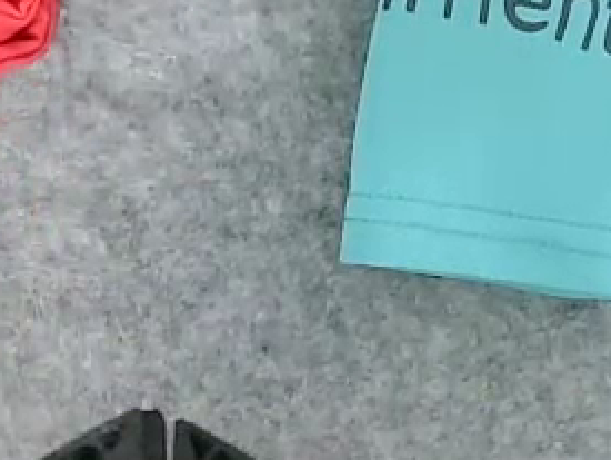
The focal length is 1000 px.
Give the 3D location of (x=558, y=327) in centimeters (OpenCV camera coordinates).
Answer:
(6.9, 2.7, 27.8)

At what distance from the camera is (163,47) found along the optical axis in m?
0.263

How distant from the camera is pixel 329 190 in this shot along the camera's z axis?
0.884 ft

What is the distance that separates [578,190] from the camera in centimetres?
25.2

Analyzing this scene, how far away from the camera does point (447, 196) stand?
0.249m

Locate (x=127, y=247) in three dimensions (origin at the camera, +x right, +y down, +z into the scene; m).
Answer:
(-0.047, 0.005, 0.264)

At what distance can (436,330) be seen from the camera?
10.79 inches

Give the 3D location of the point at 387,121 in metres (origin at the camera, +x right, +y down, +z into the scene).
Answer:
(0.020, -0.026, 0.247)

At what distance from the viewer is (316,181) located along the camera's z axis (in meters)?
0.269

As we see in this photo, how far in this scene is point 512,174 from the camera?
9.85 inches

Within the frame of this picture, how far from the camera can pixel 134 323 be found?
26.5 cm

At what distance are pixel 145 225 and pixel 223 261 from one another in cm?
2.3

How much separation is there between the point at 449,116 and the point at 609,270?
0.055m

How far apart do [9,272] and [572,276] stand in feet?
0.474

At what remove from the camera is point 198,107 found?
0.265 meters
